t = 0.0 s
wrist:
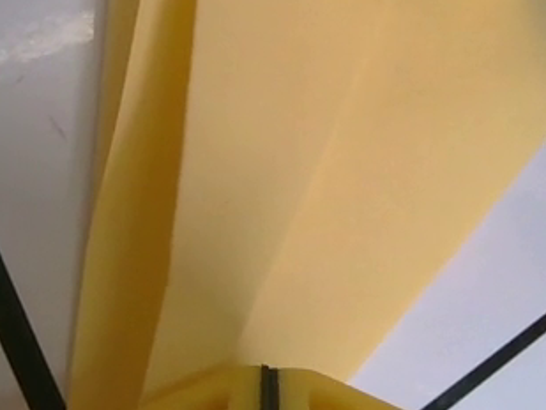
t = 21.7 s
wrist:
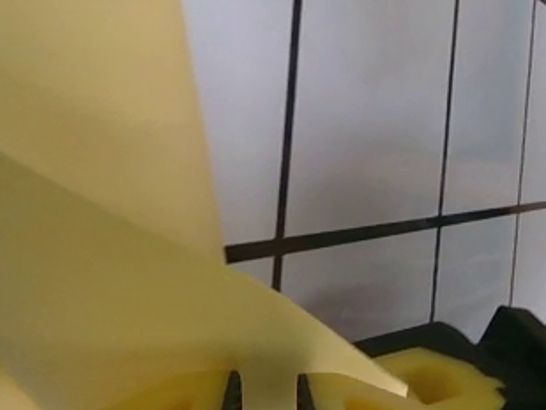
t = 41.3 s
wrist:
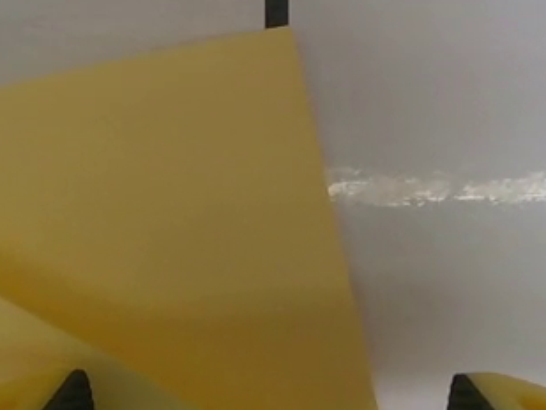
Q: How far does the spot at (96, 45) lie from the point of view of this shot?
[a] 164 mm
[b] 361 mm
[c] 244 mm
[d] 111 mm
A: d
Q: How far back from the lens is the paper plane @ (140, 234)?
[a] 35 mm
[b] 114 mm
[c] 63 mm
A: b
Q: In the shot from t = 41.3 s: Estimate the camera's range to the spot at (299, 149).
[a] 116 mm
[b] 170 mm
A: a
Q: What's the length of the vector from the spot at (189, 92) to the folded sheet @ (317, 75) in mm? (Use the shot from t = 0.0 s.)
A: 20 mm.
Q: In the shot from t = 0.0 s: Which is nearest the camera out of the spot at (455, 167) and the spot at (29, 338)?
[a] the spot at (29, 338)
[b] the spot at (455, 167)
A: a
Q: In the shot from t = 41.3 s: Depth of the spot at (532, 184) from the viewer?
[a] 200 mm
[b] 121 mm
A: b
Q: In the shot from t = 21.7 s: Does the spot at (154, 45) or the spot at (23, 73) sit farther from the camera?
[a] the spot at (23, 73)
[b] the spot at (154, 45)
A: b
